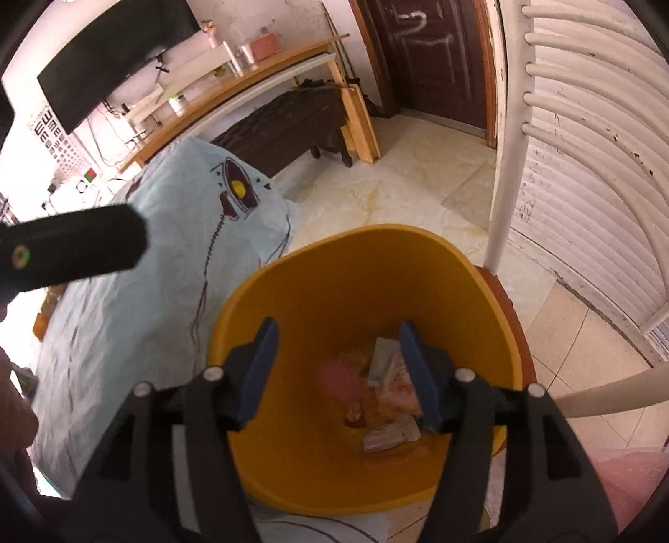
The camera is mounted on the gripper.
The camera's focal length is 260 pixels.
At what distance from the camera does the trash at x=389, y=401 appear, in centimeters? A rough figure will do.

31 centimeters.

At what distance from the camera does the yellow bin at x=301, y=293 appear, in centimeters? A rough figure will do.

26 centimeters.

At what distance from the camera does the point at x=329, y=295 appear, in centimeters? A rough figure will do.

28 centimeters.

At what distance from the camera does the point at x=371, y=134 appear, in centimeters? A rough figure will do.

127 centimeters.

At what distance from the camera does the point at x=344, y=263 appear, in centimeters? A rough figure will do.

25 centimeters.

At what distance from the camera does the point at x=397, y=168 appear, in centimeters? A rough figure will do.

130 centimeters.

